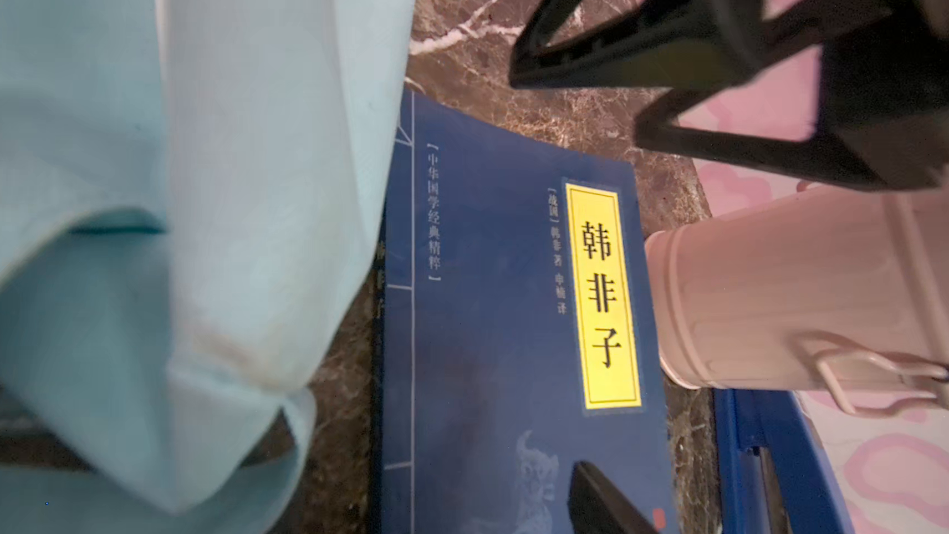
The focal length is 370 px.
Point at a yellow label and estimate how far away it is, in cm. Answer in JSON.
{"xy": [598, 260], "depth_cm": 16.5}
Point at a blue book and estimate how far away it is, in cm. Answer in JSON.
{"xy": [520, 385], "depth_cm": 13.2}
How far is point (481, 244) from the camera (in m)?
0.14
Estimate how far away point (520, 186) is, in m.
0.16
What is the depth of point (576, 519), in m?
0.09
